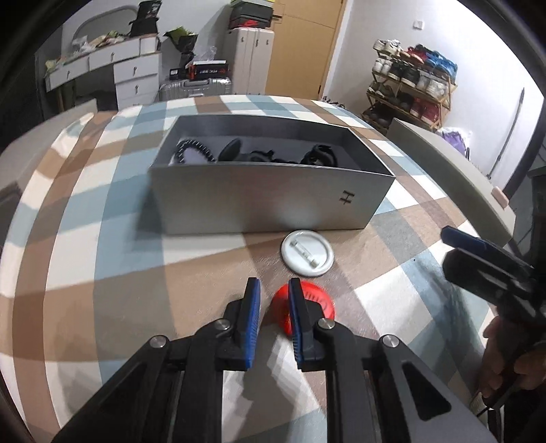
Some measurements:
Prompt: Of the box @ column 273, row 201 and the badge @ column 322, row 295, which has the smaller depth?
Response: The badge

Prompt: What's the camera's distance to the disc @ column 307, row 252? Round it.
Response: 16 centimeters

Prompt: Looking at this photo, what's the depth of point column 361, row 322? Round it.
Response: 13 centimeters

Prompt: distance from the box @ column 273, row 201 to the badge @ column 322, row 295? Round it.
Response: 7 centimeters

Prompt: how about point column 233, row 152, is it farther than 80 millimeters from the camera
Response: Yes

